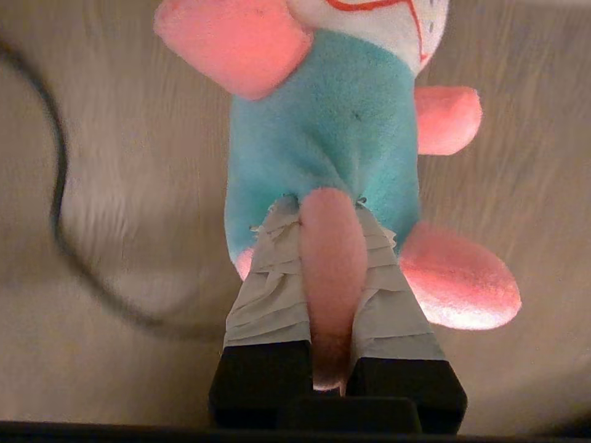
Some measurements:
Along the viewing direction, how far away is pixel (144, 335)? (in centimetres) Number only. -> 52.3
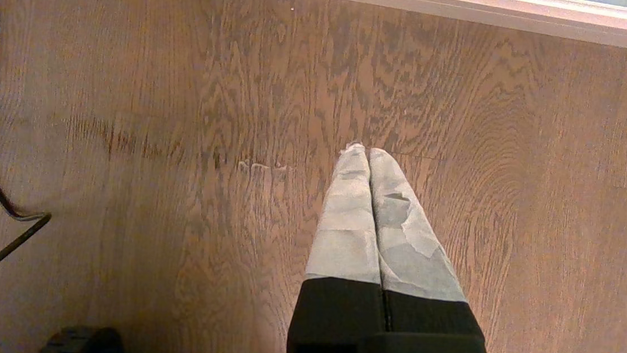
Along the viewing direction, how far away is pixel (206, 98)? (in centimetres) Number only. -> 57.5
